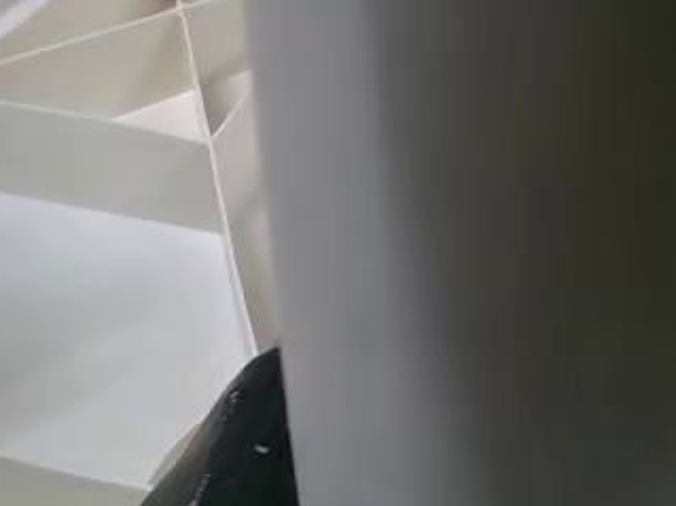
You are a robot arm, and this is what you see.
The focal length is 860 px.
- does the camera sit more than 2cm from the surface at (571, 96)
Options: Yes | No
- Yes
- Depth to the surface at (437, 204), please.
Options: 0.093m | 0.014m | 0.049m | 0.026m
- 0.049m
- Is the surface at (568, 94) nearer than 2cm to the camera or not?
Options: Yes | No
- No
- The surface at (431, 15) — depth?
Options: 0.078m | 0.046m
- 0.046m
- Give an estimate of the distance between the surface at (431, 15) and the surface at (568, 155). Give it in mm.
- 11mm
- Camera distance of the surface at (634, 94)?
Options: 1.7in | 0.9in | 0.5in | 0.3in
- 1.7in
